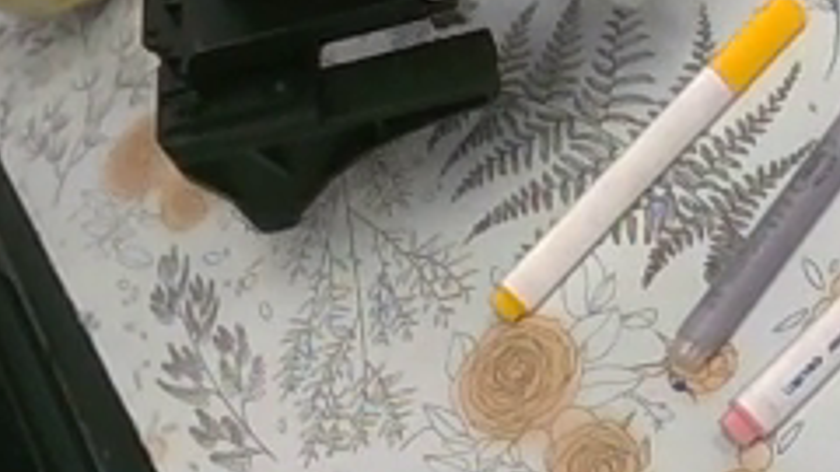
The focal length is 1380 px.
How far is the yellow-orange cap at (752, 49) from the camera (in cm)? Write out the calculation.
Actual size: about 2.9 cm
Edge pixels: (726, 78), (795, 4)
Size in the image = sqrt((795 - 726)^2 + (78 - 4)^2) = 101 px
Distance = focal length * actual size / size in the image = 1380 * 2.9 / 101 = 39.6 cm
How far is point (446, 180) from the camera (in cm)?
44.7
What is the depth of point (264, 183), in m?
0.44
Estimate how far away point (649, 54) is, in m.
0.42
